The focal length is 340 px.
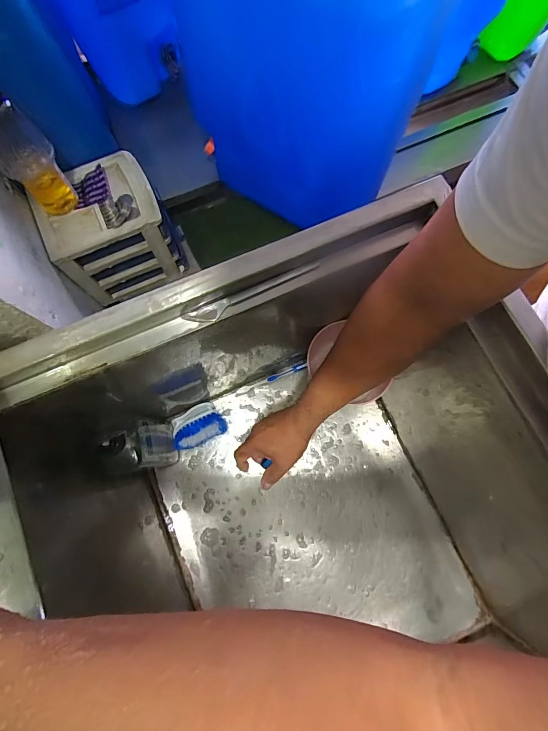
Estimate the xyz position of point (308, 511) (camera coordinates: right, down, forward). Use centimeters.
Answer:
(7.2, 30.8, 71.7)

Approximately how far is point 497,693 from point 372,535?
0.61 metres

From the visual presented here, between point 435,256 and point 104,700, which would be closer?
point 104,700

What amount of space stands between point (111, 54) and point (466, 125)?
2.472ft

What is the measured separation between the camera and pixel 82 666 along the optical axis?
0.522ft

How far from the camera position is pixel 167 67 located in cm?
69.0

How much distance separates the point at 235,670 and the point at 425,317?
307mm

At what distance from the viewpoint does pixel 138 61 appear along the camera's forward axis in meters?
0.69

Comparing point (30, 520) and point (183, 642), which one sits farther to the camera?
point (30, 520)

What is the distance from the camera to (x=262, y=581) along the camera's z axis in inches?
26.85

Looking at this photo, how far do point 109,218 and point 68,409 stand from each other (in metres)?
0.28

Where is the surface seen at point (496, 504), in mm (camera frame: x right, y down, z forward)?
(459, 288, 703)

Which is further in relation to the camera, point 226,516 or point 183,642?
point 226,516

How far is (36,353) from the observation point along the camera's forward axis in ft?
1.15

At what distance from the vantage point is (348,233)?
0.39m

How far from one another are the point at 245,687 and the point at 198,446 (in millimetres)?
604

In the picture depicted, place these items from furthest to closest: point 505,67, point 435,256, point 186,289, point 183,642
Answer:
point 505,67 > point 186,289 > point 435,256 > point 183,642

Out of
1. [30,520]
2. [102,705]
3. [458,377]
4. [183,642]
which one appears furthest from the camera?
[30,520]

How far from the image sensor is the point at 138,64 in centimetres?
70.2

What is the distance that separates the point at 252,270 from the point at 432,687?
1.140ft

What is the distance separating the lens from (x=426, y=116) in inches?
32.13

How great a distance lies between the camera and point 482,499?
0.71 metres

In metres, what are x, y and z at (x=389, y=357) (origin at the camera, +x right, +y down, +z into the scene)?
(0.126, -0.009, 0.372)
